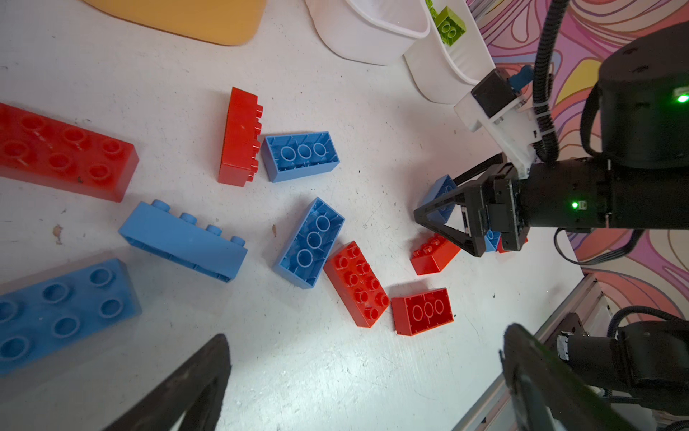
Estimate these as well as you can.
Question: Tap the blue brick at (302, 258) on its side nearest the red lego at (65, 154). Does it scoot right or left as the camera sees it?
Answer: right

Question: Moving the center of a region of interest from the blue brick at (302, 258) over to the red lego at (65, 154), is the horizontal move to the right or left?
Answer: left

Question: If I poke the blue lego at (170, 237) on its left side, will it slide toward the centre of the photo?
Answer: yes

